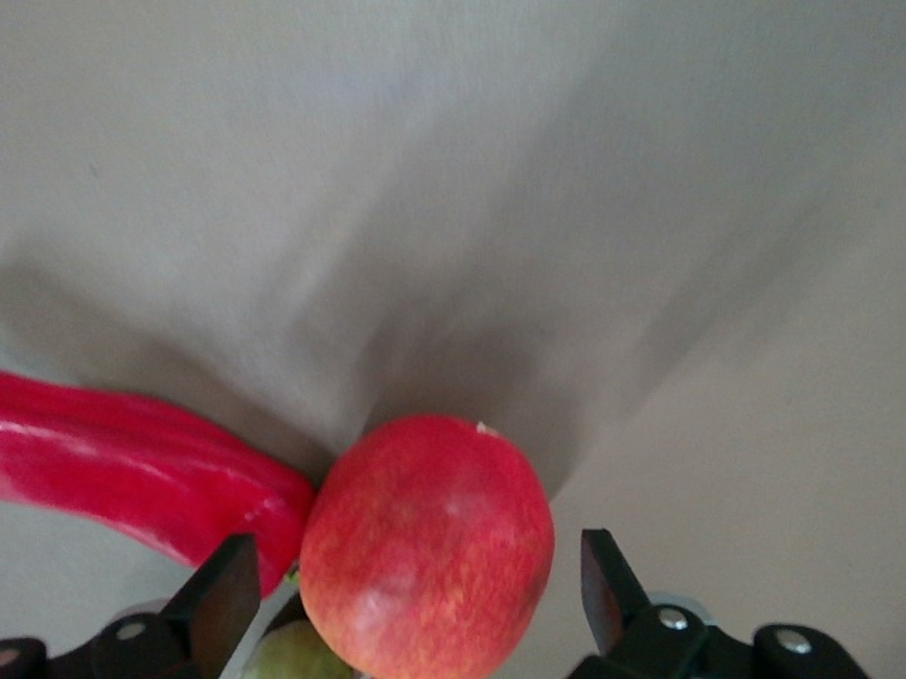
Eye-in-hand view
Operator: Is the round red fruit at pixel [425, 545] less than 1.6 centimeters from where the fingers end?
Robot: nope
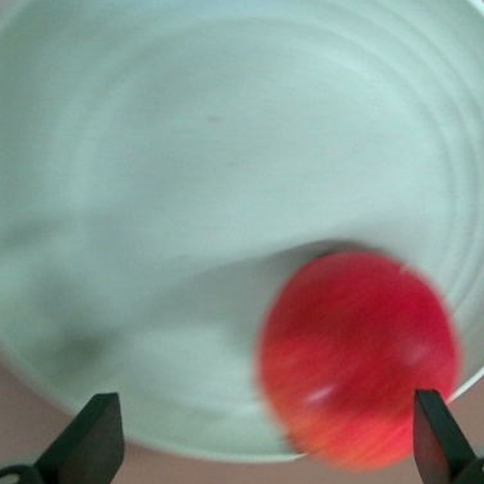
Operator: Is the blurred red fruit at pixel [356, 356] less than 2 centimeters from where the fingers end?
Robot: nope
